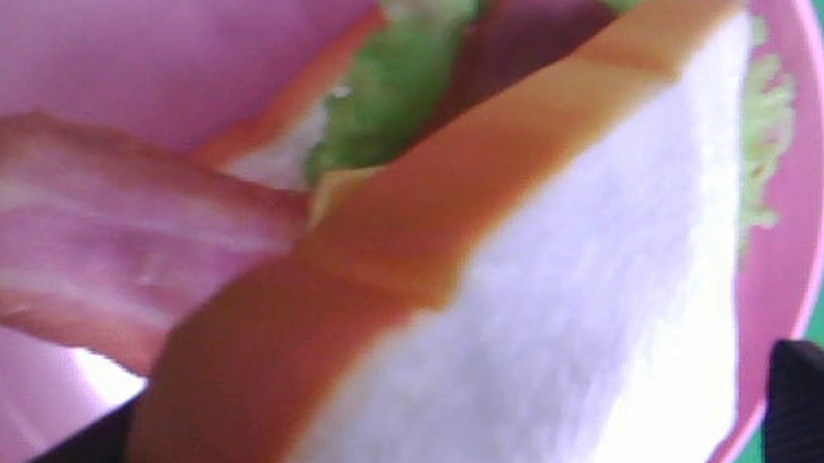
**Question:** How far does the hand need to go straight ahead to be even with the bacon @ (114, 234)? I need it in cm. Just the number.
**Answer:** 2.9

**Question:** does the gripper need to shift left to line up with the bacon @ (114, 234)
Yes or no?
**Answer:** yes

